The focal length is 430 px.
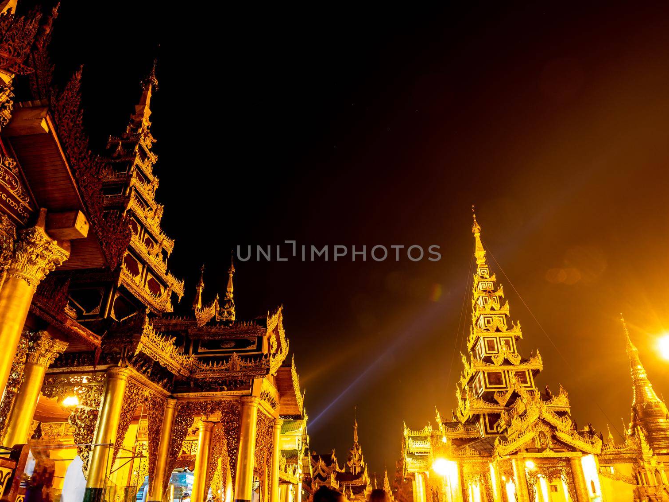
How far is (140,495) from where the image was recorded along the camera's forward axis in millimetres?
19136

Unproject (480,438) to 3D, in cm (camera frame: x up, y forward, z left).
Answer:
(-1336, 3055, -1040)

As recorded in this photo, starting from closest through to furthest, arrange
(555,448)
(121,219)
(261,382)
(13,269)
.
(13,269), (121,219), (261,382), (555,448)

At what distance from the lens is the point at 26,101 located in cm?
600

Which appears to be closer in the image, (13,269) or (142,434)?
(13,269)

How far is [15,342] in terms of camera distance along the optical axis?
599cm

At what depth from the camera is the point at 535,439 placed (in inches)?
862

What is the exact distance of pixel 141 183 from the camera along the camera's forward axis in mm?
18291

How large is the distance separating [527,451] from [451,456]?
491cm

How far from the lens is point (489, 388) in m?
37.8

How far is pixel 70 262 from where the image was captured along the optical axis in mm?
7771

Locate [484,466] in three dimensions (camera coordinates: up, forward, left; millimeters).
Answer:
(-12651, 25236, -8799)

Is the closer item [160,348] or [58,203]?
[58,203]

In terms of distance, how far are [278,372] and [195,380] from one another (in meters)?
3.62

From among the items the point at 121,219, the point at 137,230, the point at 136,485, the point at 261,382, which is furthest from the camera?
the point at 137,230

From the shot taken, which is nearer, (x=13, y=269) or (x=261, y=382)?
(x=13, y=269)

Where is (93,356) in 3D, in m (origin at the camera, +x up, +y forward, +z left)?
(-2.82, 11.50, 6.41)

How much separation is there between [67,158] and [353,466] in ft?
176

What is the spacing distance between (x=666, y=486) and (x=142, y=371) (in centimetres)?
1937

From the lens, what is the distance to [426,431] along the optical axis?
35354mm

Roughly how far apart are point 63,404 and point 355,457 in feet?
151

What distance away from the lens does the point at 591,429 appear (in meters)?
29.9

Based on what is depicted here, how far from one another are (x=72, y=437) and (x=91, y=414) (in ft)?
15.5
